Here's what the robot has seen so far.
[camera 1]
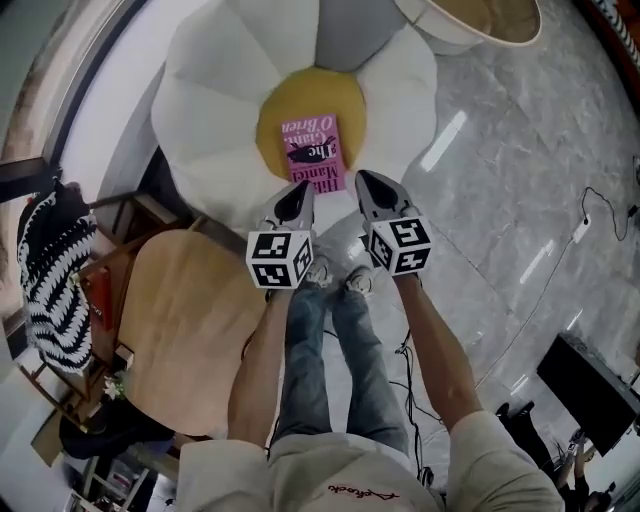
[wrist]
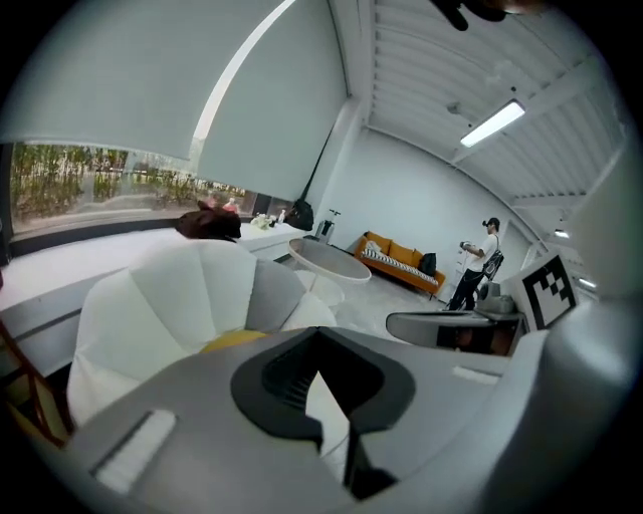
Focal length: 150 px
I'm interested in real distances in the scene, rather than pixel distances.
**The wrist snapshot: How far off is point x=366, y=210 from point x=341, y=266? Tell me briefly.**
I get 2.15 m.

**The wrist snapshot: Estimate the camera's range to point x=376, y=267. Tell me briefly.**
Maybe 2.52 m.

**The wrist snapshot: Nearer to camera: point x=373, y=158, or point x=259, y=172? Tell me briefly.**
I'd say point x=259, y=172.

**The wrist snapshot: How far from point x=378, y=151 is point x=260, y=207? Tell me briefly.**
The distance is about 2.76 m.

